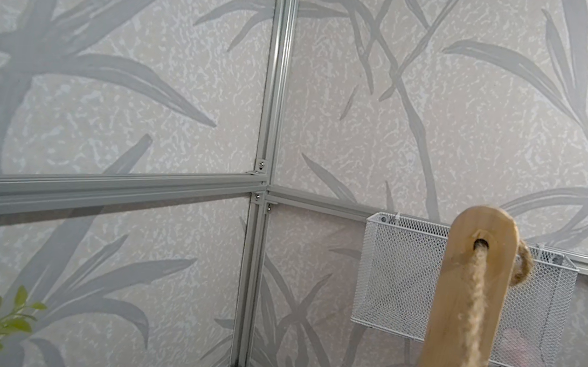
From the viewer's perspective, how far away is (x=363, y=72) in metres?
0.726

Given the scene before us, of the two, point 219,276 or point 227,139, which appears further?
point 219,276

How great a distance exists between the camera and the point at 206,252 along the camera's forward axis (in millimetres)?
719

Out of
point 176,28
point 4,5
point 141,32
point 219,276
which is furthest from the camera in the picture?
point 219,276

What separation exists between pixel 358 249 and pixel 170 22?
48.3cm

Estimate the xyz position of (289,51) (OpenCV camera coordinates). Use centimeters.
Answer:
(-0.1, -25.4, 78.5)

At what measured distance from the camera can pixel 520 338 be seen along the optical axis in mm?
533

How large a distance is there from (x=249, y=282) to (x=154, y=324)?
22.7 centimetres

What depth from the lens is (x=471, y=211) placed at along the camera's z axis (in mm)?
137

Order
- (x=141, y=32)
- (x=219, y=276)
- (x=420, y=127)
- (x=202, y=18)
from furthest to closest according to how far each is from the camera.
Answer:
(x=219, y=276), (x=420, y=127), (x=202, y=18), (x=141, y=32)

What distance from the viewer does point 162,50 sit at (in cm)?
56.4

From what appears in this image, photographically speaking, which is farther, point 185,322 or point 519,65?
point 185,322

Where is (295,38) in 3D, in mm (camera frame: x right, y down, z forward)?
(11, -282, 789)

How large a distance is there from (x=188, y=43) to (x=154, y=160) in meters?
0.171

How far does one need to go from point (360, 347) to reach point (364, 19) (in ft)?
2.074

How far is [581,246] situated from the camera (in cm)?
55.1

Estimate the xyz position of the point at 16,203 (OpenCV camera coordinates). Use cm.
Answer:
(-25.3, 2.0, 40.9)

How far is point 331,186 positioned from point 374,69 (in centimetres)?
23.9

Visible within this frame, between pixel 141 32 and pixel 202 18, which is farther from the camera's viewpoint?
pixel 202 18

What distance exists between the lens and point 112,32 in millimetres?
500

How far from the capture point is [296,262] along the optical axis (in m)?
0.802

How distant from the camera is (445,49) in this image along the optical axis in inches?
25.70

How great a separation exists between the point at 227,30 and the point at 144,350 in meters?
0.507
